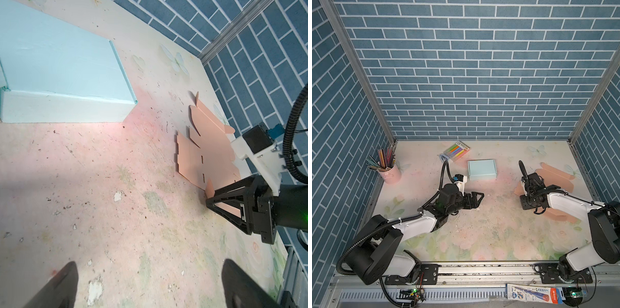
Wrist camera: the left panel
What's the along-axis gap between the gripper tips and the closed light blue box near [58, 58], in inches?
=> 6.1 inches
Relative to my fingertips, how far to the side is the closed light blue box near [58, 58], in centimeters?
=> 9.4 centimeters left
